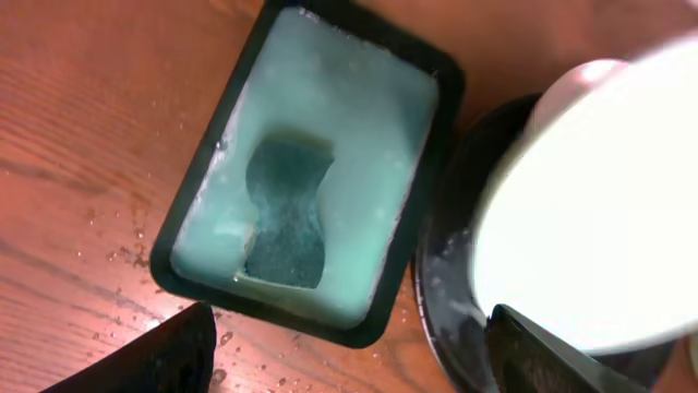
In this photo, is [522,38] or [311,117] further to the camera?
[522,38]

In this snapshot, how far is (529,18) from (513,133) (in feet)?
0.469

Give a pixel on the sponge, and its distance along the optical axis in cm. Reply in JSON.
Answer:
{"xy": [286, 213], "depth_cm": 30.1}

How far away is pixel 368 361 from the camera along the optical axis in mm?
324

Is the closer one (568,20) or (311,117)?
(311,117)

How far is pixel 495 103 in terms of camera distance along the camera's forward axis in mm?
381

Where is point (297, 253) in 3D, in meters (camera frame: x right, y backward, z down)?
(-0.045, -0.299, 0.048)

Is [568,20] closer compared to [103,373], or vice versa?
[103,373]

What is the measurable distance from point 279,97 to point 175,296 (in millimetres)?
185

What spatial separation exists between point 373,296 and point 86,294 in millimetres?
227

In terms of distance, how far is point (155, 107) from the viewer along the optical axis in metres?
0.284

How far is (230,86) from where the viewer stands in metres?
0.288

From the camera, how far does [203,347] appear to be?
0.088 m

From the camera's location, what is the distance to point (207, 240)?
28.4 centimetres

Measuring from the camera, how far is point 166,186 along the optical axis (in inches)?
11.15

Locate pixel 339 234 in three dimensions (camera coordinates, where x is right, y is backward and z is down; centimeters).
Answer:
(-1.0, -31.7, 3.3)

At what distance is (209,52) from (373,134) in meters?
0.158

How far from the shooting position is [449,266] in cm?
34.8
